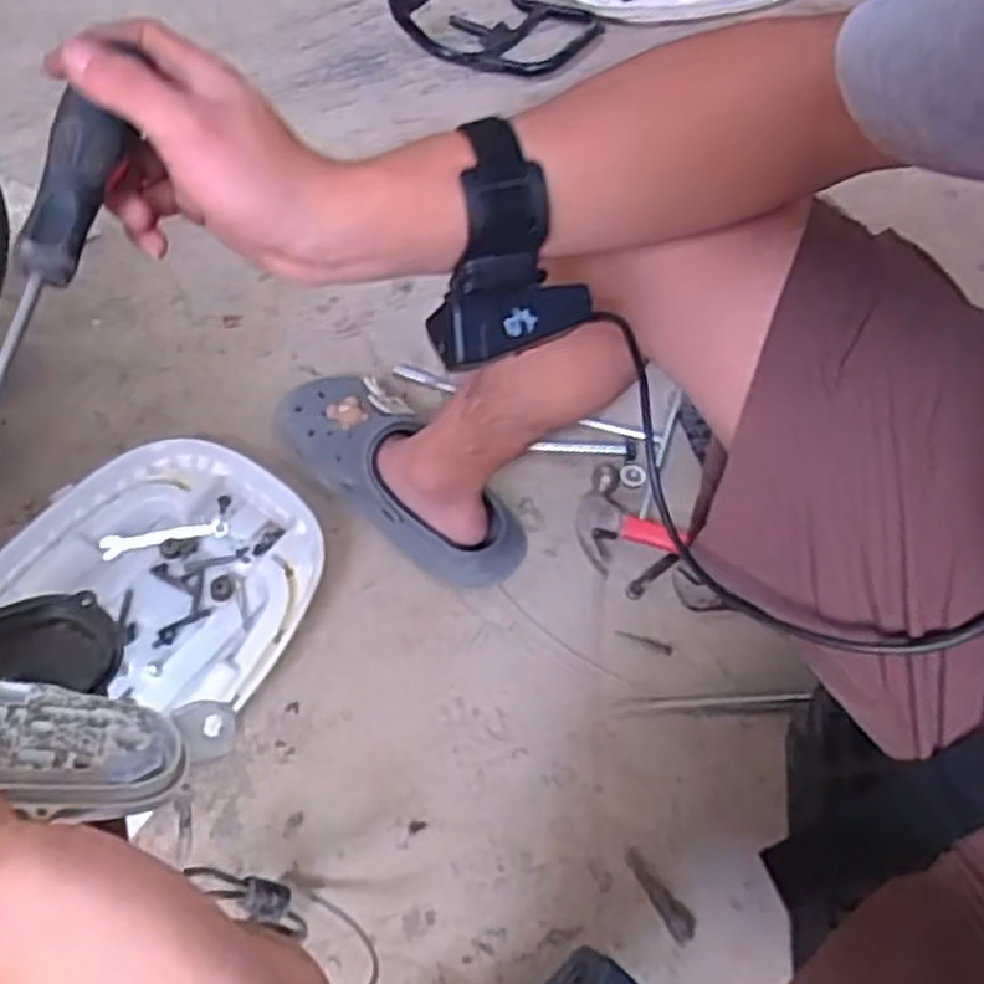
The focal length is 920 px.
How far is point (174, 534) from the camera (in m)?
0.84
